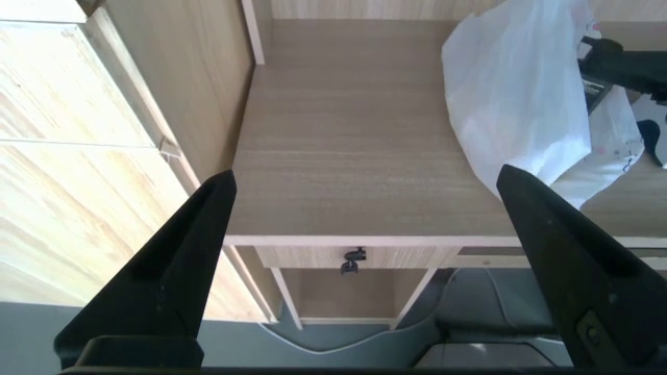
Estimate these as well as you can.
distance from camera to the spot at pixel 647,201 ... 44.7 centimeters.
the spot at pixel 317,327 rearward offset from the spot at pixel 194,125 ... 63.0 centimeters.
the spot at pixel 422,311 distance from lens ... 105.3 centimeters.
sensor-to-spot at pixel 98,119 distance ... 31.0 centimeters.
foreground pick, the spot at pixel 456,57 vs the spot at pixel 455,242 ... The spot at pixel 455,242.
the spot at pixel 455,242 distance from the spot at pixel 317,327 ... 72.5 centimeters.
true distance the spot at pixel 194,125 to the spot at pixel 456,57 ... 40.8 centimeters.
